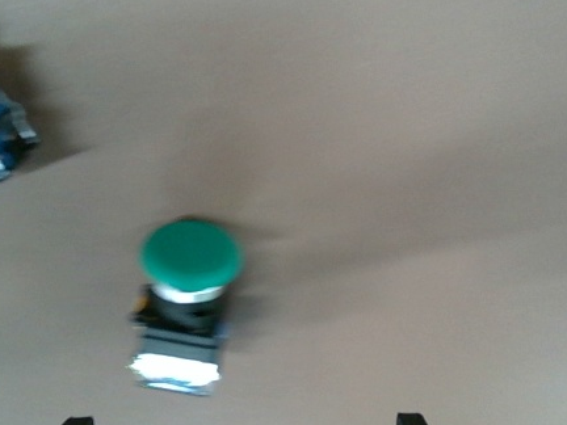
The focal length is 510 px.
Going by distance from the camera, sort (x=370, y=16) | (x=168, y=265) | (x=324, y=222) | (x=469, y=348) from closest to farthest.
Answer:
(x=370, y=16), (x=168, y=265), (x=324, y=222), (x=469, y=348)

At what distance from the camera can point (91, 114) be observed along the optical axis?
0.194m

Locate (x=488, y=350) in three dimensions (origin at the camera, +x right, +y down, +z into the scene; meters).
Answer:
(0.102, 0.069, 0.250)

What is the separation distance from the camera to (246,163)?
0.202 metres

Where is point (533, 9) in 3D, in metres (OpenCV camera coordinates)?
(0.083, -0.067, 0.170)

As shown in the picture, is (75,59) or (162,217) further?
(162,217)

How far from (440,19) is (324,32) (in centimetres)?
3.9

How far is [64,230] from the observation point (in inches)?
8.72

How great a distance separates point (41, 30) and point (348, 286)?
15.9 centimetres

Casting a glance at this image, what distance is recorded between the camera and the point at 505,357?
9.90 inches

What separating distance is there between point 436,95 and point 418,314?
105 millimetres

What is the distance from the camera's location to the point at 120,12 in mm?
175

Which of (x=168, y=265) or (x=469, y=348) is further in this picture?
(x=469, y=348)

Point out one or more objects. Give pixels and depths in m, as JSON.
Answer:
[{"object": "green-capped button", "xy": [188, 294], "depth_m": 0.196}]

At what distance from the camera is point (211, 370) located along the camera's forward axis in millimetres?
221

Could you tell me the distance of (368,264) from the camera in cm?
22.5

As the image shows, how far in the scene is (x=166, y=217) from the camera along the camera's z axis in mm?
217

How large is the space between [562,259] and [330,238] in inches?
4.01
